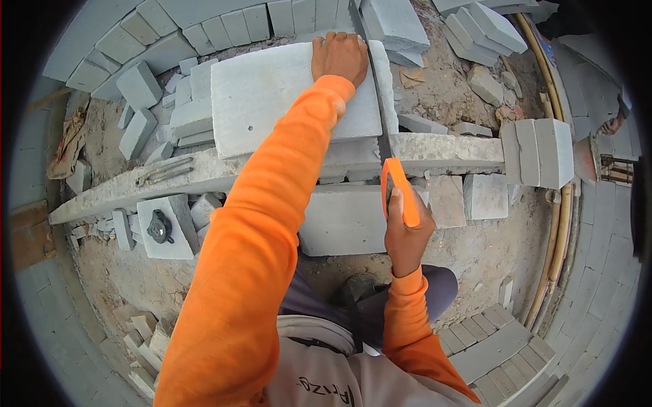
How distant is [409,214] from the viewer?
0.293 m

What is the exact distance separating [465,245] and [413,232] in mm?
697

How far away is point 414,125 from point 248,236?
2.134 ft

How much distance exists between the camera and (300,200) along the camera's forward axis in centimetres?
22.1

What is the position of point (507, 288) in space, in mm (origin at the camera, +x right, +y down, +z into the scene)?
(1044, 463, 814)

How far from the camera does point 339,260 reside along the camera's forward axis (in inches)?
28.70

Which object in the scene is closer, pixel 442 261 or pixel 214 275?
pixel 214 275

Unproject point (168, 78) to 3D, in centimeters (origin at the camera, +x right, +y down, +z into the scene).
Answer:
(-70.2, -57.2, 57.1)

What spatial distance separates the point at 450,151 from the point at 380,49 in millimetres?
325

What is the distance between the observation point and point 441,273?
45.0 centimetres

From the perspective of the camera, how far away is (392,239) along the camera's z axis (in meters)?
0.302

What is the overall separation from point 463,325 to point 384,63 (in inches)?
48.40

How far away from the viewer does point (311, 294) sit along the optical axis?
19.31 inches

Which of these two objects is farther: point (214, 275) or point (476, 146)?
point (476, 146)

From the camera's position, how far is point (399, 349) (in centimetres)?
31.5

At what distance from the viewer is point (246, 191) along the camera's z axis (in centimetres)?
18.2

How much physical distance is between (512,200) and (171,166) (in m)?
1.412

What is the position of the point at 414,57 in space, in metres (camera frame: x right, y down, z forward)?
(0.308, -0.543, 0.557)

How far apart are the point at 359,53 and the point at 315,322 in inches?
22.30

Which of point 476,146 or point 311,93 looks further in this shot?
point 476,146

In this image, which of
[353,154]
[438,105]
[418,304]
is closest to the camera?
[418,304]

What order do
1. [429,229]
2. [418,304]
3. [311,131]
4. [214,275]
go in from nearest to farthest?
[214,275]
[311,131]
[429,229]
[418,304]

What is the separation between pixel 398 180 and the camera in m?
0.313
